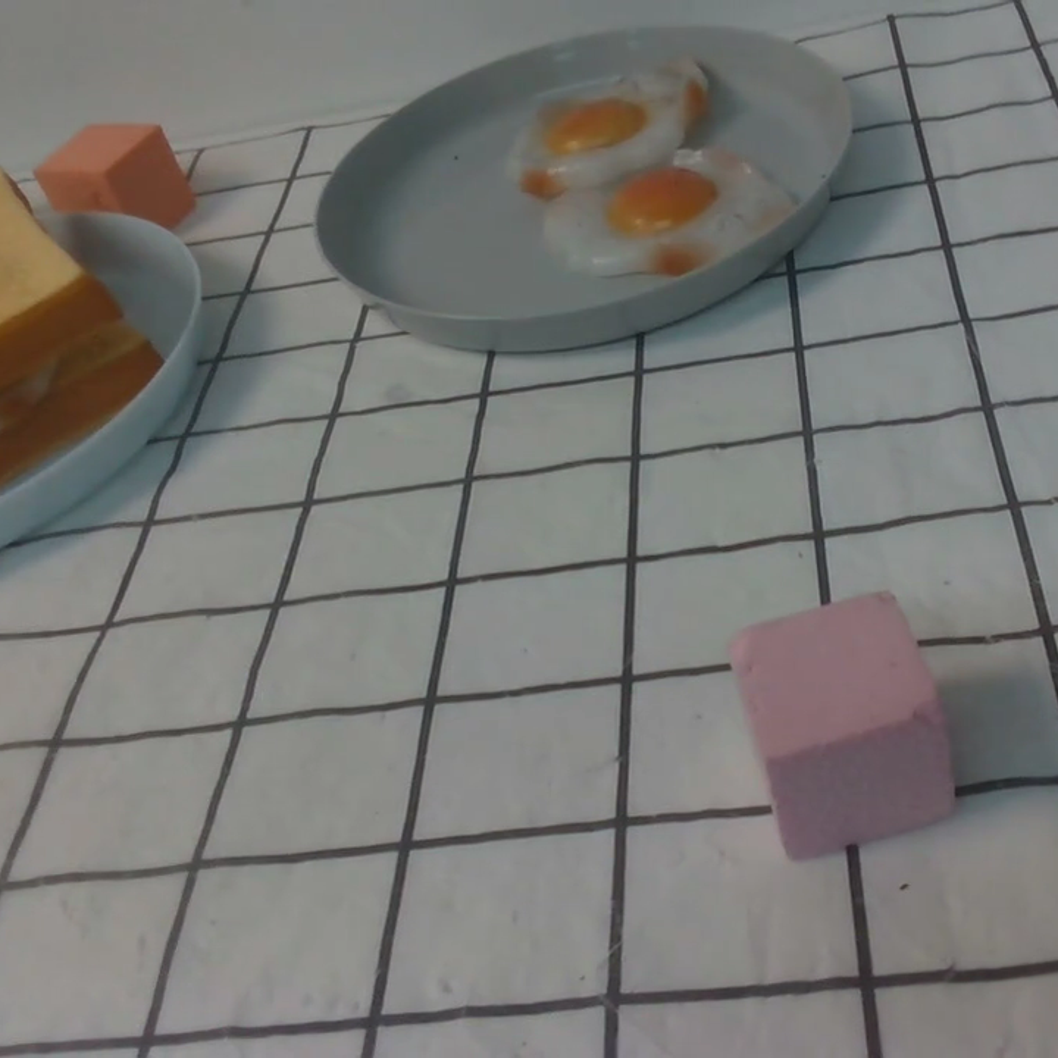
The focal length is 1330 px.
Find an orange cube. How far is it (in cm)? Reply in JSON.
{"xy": [109, 171], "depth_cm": 49.1}
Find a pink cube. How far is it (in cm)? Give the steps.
Pixel: (847, 725)
Endpoints: (815, 610), (878, 836)
Apparent size = sqrt((878 - 815)^2 + (836 - 610)^2) = 235 px
Physical size: about 4.7 cm
Depth = focal length * physical size / apparent size = 1330 * 4.7 / 235 = 26.6 cm
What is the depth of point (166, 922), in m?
0.292
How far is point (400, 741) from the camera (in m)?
0.315
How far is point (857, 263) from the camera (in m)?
0.416
